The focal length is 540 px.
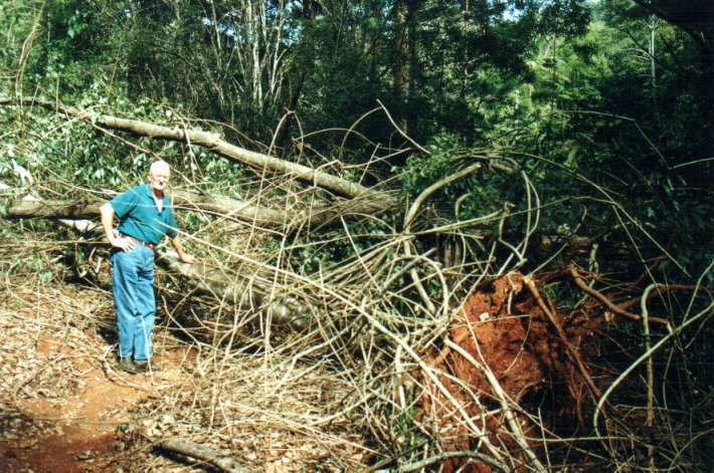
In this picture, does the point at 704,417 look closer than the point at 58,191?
Yes

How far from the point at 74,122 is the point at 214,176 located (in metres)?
1.61

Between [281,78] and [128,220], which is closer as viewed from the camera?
[128,220]

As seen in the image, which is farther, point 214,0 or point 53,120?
point 214,0

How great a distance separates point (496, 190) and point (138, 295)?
3.25 m

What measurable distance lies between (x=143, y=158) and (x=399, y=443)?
181 inches

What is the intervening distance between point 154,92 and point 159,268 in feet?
23.8

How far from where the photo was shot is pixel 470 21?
449 inches

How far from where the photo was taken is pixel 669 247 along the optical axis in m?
4.07

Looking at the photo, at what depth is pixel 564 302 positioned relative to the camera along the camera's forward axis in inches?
193

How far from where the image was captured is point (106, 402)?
403 centimetres

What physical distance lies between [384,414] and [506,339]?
948mm

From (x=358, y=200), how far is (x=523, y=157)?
166 centimetres

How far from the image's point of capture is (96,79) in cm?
796

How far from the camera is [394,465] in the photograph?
124 inches

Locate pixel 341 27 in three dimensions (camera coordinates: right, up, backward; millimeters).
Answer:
(-334, 4483, -11484)

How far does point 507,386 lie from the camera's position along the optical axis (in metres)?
3.45

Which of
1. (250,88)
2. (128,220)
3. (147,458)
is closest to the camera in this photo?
(147,458)

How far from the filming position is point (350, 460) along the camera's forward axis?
132 inches

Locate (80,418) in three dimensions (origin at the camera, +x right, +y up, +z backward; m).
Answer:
(-1.96, -1.29, -3.81)

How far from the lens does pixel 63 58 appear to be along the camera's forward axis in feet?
39.5

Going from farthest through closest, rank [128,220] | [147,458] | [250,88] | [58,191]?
1. [250,88]
2. [58,191]
3. [128,220]
4. [147,458]

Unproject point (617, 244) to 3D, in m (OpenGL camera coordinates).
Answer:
(2.21, -0.07, -4.55)
